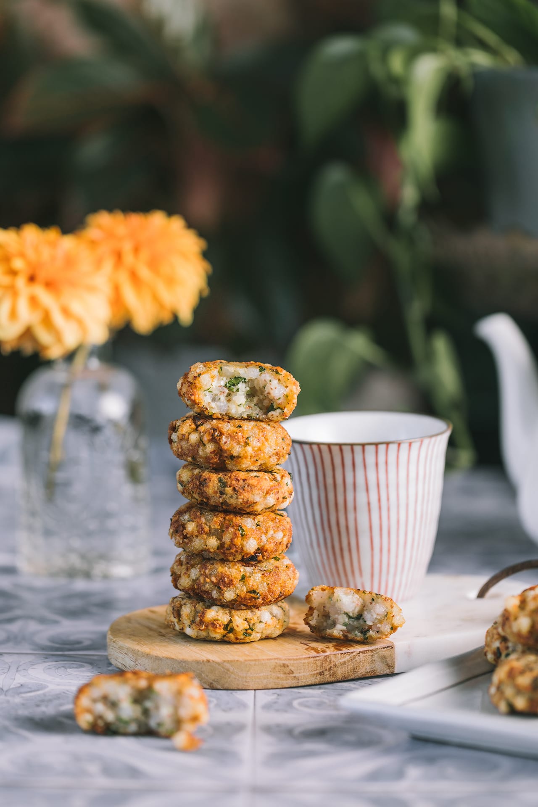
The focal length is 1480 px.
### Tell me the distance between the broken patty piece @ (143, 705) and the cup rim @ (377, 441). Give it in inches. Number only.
8.1

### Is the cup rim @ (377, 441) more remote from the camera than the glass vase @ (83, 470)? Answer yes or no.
no

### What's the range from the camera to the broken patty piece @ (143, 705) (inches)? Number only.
24.3

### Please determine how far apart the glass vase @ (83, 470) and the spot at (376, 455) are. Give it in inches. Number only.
9.5

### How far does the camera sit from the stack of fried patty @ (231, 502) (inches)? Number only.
26.5

